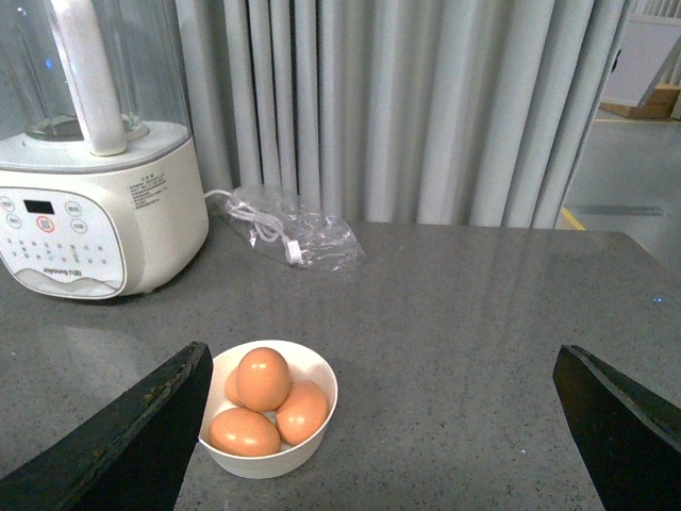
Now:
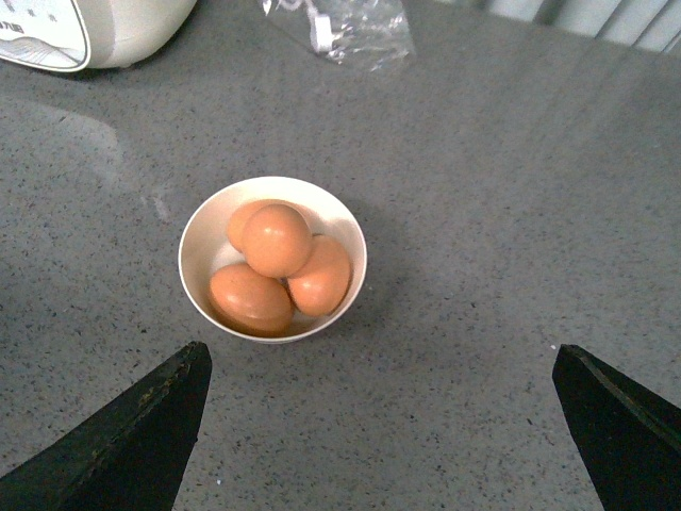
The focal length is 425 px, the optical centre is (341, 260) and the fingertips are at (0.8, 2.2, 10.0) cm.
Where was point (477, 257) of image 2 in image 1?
[438, 387]
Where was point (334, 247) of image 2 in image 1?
[312, 385]
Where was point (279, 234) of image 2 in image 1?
[264, 367]
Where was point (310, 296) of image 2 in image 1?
[294, 423]
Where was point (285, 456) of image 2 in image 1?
out of view
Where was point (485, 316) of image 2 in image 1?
[455, 433]
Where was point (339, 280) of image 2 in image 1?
[318, 408]
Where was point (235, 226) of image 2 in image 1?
[231, 381]
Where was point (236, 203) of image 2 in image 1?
[232, 365]
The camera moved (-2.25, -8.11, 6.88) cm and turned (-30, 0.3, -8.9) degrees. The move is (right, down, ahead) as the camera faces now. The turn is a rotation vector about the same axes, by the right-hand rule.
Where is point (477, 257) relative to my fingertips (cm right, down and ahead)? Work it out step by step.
Same point in image 1: (438, 387)
Lens distortion: small
Without the rotation = (438, 387) rotated by (30, -0.3, 8.9) degrees = (430, 173)
Shift in y = 173 - 257 = -84 px
Pixels from centre = 173 - 260 = -87 px
Depth = (focal length × move down - pixels from centre × move ahead) / shift = (425 × (-8.11) - (-87) × 6.88) / (-84) = (-3446.75 - (-598.56)) / (-84) = -2848.19 / (-84) = 33.9 cm
Right of the camera = (x - centre x) × depth / focal length = (477 - 341) × 33.9 / 425 = 10.8 cm
Down from the camera = (y - centre y) × depth / focal length = (257 - 260) × 33.9 / 425 = -0.2 cm
Offset = (right, down, depth) - fingertips = (10.8, -0.2, 33.9) - (0.8, 2.2, 10.0) = (10.0, -2.4, 23.9) cm
Between the fingers? no
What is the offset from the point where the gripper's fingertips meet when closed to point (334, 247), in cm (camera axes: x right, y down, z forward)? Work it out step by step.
Same point in image 1: (312, 385)
Lens distortion: small
Without the rotation = (312, 385) rotated by (30, -0.3, 8.9) degrees = (309, 152)
Shift in y = 152 - 247 = -95 px
Pixels from centre = 152 - 260 = -108 px
Depth = (focal length × move down - pixels from centre × move ahead) / shift = (425 × (-8.11) - (-108) × 6.88) / (-95) = (-3446.75 - (-743.04)) / (-95) = -2703.71 / (-95) = 28.5 cm
Right of the camera = (x - centre x) × depth / focal length = (334 - 341) × 28.5 / 425 = -0.5 cm
Down from the camera = (y - centre y) × depth / focal length = (247 - 260) × 28.5 / 425 = -0.9 cm
Offset = (right, down, depth) - fingertips = (-0.5, -0.9, 28.5) - (0.8, 2.2, 10.0) = (-1.3, -3.1, 18.5) cm
Between the fingers? no
